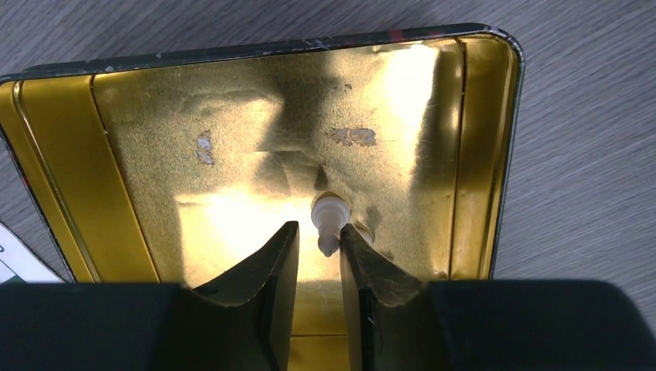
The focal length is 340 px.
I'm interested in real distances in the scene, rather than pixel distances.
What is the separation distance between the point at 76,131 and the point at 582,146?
0.748 ft

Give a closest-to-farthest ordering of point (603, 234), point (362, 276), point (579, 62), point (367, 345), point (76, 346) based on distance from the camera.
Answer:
point (76, 346) < point (367, 345) < point (362, 276) < point (579, 62) < point (603, 234)

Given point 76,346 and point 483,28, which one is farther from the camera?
point 483,28

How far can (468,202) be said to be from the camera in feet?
0.530

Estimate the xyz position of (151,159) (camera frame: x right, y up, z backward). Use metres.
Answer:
(-0.086, 0.015, -0.167)

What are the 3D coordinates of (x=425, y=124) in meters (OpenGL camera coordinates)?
(0.047, 0.030, -0.153)

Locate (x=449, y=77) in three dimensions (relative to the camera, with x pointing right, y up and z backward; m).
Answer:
(0.054, 0.048, -0.143)

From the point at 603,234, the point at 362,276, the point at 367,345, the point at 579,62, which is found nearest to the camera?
the point at 367,345

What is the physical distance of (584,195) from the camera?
16.5cm

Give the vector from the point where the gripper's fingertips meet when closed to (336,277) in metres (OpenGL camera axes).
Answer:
(0.010, -0.033, -0.043)

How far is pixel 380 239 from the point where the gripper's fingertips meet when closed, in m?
0.046

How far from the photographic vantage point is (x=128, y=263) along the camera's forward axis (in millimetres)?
171

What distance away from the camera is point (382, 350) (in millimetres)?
57

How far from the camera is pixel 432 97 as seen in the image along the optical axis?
0.483 ft

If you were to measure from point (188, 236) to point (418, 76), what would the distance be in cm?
14.4

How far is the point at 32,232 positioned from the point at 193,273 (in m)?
0.099

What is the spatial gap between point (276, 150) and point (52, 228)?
0.311ft

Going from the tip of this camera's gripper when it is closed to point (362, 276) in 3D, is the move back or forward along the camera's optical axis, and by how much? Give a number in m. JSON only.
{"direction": "back", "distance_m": 0.065}

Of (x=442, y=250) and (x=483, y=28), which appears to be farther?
(x=442, y=250)

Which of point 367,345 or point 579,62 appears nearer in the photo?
point 367,345

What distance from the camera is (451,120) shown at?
15.1cm

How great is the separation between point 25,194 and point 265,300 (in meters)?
0.195

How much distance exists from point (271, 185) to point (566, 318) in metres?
0.148

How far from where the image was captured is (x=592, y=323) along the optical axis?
31 millimetres

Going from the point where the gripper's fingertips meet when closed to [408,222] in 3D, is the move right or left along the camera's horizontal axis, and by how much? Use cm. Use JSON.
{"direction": "right", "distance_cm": 4.7}

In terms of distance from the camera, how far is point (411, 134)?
15.5cm

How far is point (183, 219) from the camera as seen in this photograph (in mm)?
181
